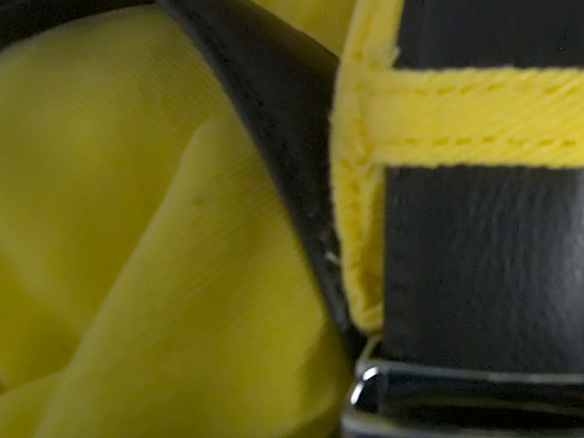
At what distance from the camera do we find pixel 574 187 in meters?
0.058

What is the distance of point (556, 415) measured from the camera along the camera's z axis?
6.1 centimetres

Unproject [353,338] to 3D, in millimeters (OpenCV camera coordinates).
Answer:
(10, 17, 83)

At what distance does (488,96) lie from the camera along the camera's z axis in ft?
0.203

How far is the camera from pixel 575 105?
5.7cm

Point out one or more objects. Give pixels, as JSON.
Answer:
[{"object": "black belt", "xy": [505, 246]}]

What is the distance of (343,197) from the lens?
78mm

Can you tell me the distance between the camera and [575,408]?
0.060 metres

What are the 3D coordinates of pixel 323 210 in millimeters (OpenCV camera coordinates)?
(5, -1, 85)

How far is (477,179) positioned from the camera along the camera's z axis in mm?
64

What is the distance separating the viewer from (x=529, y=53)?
0.060m
